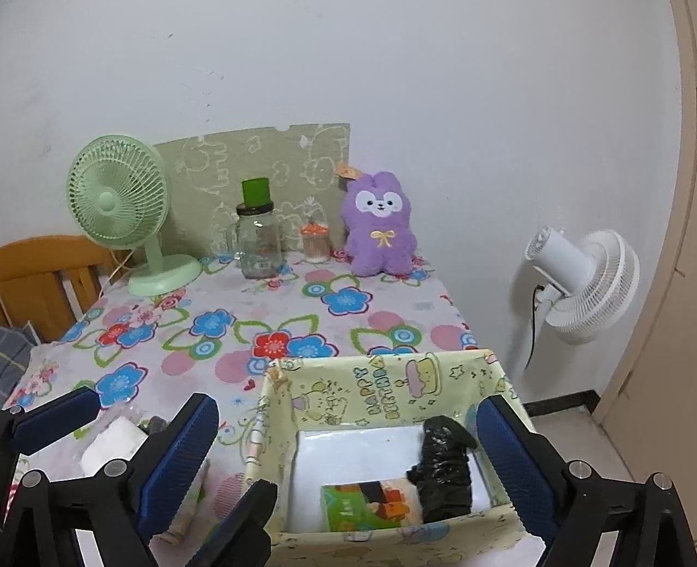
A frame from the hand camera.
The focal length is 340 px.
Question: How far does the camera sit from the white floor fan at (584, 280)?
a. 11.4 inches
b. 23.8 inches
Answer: b

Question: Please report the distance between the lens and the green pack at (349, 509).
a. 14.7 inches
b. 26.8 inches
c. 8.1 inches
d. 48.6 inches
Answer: c

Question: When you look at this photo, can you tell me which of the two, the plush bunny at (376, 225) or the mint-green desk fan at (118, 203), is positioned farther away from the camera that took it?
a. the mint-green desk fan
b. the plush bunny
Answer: b

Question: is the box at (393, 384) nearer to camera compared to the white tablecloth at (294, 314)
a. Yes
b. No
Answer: a

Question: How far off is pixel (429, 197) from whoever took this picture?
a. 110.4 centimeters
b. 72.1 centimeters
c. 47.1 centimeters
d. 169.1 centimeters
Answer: b

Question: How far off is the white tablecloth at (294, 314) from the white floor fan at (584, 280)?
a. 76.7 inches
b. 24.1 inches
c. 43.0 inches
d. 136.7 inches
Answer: b

